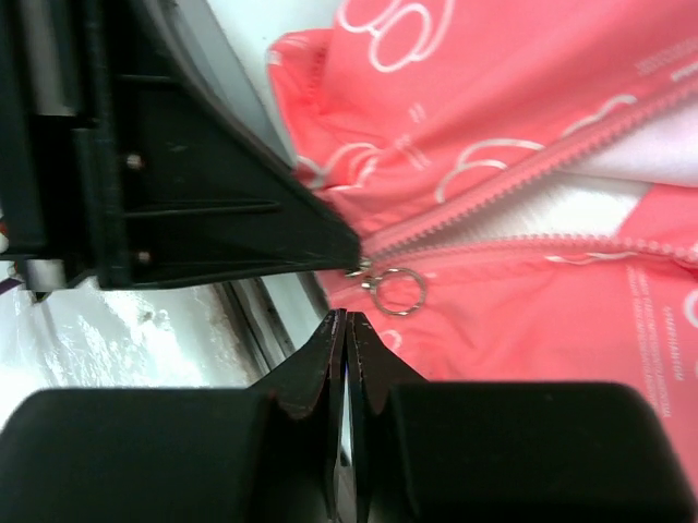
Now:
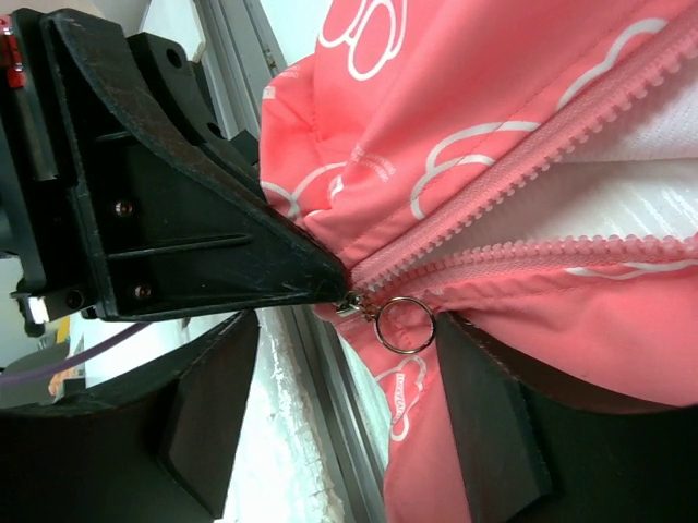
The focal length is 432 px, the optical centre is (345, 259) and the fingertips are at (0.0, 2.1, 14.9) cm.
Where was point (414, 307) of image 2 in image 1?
[407, 277]
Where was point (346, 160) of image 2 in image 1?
[365, 142]
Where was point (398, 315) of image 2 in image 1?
[391, 282]
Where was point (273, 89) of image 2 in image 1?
[279, 55]
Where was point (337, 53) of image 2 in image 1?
[358, 40]
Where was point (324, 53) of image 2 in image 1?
[344, 36]
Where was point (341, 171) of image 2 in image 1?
[376, 155]
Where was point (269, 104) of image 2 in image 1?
[276, 70]
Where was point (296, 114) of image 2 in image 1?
[297, 85]
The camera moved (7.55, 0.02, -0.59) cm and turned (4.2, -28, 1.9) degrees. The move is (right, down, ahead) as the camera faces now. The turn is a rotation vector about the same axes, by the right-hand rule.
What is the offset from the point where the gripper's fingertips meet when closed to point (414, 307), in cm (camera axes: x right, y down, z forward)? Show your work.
In image 1: (407, 277)
Lens distortion: small
Without the rotation = (407, 277) rotated by (-4.2, 28, -1.9) degrees = (664, 311)
Disparity in x = 664 − 414 = 250 px
Pixels from centre = 664 − 345 = 319 px
Depth = (focal length × move right − pixels from centre × move ahead) / disparity = (432 × 7.55 − 319 × (-0.59)) / 250 = (3261.6 − (-188.21)) / 250 = 3449.81 / 250 = 13.8 cm
Right of the camera = (x − centre x) × depth / focal length = (414 − 345) × 13.8 / 432 = 2.2 cm
Down from the camera = (y − centre y) × depth / focal length = (307 − 259) × 13.8 / 432 = 1.5 cm
Offset = (right, down, depth) − fingertips = (2.2, 1.5, 13.8) − (0.0, 2.1, 14.9) = (2.2, -0.6, -1.1) cm
Between the fingers? maybe
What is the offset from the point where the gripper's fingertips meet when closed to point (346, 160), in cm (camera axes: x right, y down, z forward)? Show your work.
In image 1: (365, 142)
Lens distortion: small
Without the rotation = (365, 142) rotated by (-4.2, 28, -1.9) degrees = (594, 156)
Disparity in x = 594 − 346 = 248 px
Pixels from centre = 594 − 345 = 249 px
Depth = (focal length × move right − pixels from centre × move ahead) / disparity = (432 × 7.55 − 249 × (-0.59)) / 248 = (3261.6 − (-146.91)) / 248 = 3408.51 / 248 = 13.7 cm
Right of the camera = (x − centre x) × depth / focal length = (346 − 345) × 13.7 / 432 = 0.0 cm
Down from the camera = (y − centre y) × depth / focal length = (160 − 259) × 13.7 / 432 = -3.1 cm
Offset = (right, down, depth) − fingertips = (0.0, -3.1, 13.7) − (0.0, 2.1, 14.9) = (0.0, -5.2, -1.2) cm
Between the fingers? no
